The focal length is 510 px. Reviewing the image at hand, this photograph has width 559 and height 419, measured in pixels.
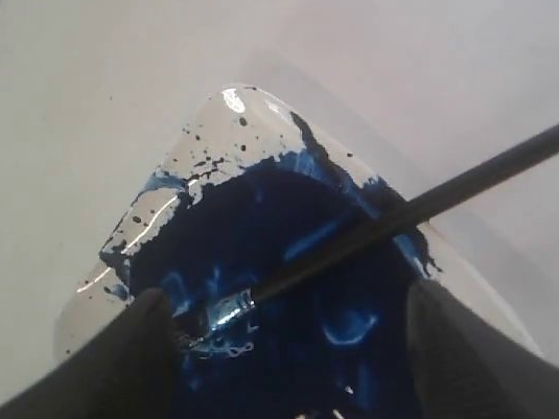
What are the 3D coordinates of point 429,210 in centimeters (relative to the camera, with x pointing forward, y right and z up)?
(23.8, 6.9, 0.0)

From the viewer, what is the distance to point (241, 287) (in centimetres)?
29.7

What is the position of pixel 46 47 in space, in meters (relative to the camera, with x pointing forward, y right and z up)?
(0.425, -0.193, 0.134)

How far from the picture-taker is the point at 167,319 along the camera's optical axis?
116mm

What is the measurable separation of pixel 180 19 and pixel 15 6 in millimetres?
208

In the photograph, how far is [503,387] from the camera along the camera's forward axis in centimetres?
7.4

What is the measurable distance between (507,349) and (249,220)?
0.218m

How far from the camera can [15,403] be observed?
78 millimetres

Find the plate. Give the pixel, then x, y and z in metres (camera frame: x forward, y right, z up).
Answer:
[150,220], at (0.333, -0.083, -0.007)

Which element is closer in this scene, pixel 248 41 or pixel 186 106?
pixel 248 41

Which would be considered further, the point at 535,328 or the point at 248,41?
the point at 248,41

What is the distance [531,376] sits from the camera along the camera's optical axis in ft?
0.252

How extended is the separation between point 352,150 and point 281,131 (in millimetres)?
40

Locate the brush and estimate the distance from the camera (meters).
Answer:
(437,199), 0.243 meters

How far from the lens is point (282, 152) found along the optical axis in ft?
0.927

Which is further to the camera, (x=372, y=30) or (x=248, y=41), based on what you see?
(x=248, y=41)

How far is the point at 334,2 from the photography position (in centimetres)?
28.4

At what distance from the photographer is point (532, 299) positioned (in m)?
0.222

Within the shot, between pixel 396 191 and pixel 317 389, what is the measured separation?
0.108 meters
